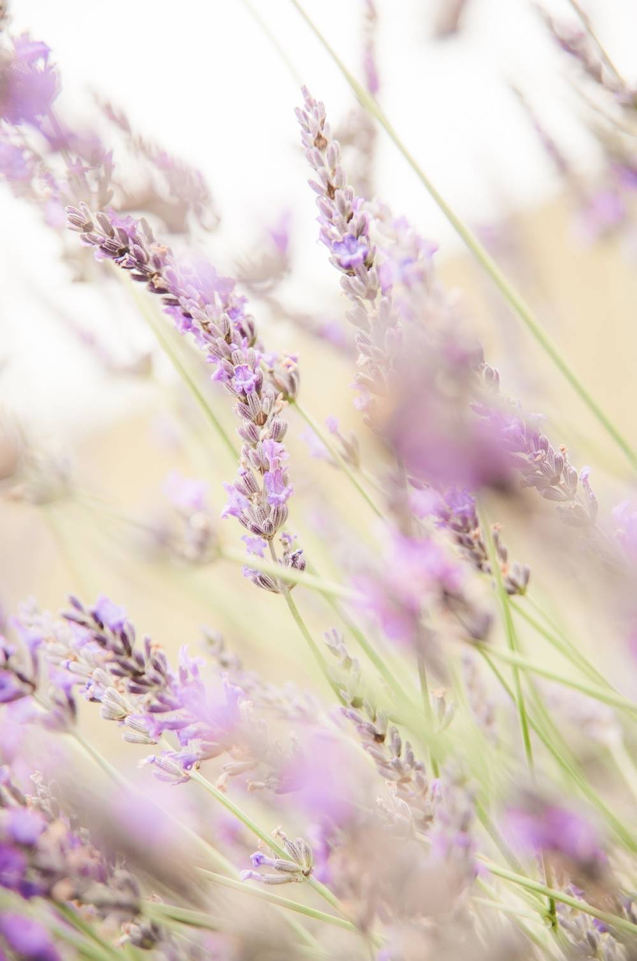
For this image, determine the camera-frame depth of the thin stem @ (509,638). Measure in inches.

5.6 inches.

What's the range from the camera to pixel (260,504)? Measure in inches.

5.8 inches.

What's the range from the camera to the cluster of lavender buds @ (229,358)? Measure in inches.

5.7 inches.

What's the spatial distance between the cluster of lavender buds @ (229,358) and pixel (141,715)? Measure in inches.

2.2 inches.

